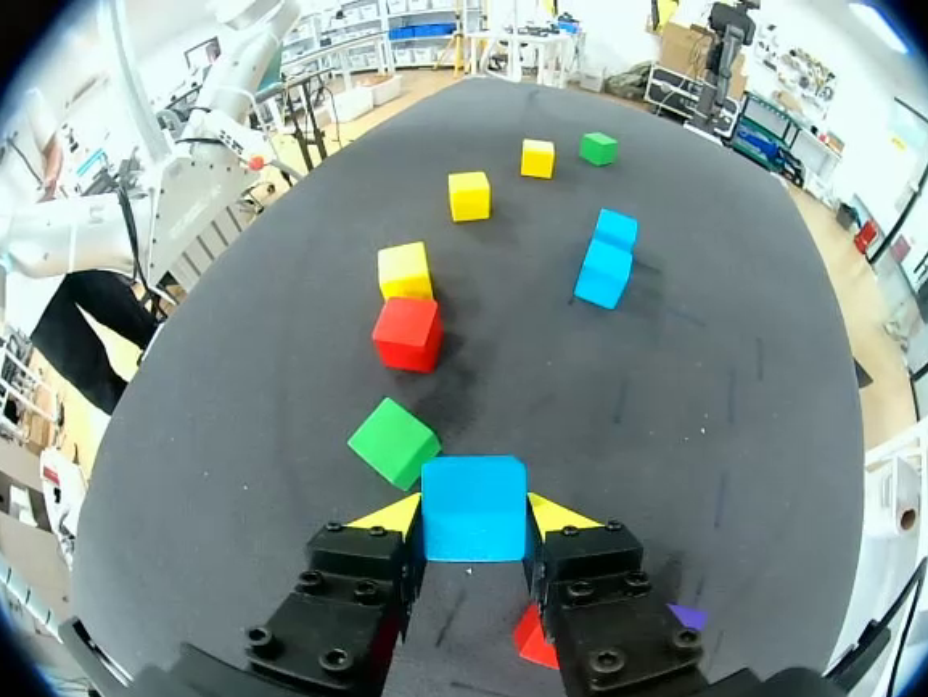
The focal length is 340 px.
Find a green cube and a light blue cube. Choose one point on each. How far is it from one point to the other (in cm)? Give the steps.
Green cube: at (393, 443), depth: about 14.3 cm
Light blue cube: at (473, 507), depth: about 8.5 cm
Difference in the image plane: about 3.8 cm
Depth difference = 14.3 - 8.5 = 5.8 cm
Straight-line distance = sqrt(difference in the image plane^2 + depth difference^2) = sqrt(3.8^2 + 5.8^2) = 6.9 cm
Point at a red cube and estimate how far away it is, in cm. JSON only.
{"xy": [534, 636], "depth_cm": 10.6}
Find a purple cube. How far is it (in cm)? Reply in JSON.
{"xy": [690, 614], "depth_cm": 10.4}
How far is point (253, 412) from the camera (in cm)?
18.0
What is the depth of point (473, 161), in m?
0.307
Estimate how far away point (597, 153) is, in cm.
30.3
